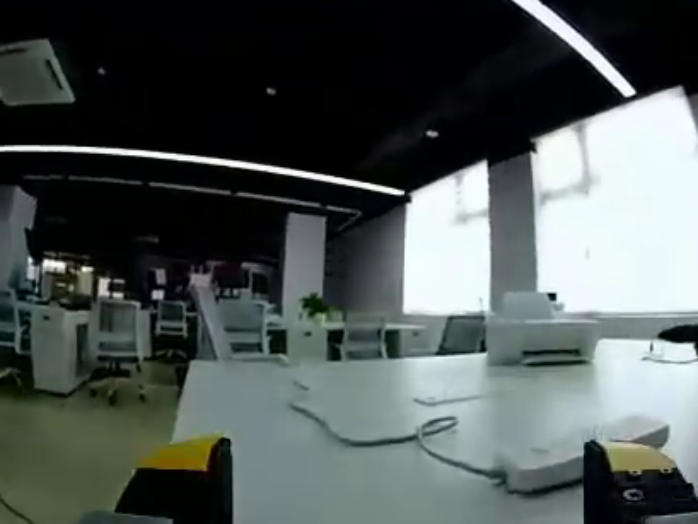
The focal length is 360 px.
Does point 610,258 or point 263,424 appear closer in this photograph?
point 263,424

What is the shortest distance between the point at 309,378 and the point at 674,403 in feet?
2.806

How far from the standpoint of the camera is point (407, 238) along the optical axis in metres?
5.141

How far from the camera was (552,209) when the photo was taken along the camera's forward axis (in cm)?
292.2

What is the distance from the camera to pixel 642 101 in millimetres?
2017

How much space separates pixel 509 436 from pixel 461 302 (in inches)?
146.27

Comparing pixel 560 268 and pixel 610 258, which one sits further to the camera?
pixel 560 268

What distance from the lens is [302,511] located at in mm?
258

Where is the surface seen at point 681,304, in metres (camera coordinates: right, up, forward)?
(2.341, -0.281, 1.719)

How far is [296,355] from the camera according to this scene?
10.344 ft

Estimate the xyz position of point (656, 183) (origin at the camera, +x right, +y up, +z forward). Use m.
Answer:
(2.325, 0.653, 1.966)

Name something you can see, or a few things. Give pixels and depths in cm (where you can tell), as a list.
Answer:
- white printer (540, 333): 110.5 cm
- white strip (582, 454)

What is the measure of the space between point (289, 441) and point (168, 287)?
595.6 cm

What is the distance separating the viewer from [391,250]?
5.487 meters

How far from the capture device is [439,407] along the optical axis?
0.624 m

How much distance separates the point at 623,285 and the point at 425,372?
7.400ft

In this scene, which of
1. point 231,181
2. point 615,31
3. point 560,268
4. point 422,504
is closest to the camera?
point 422,504

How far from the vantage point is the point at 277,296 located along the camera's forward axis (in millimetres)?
6149
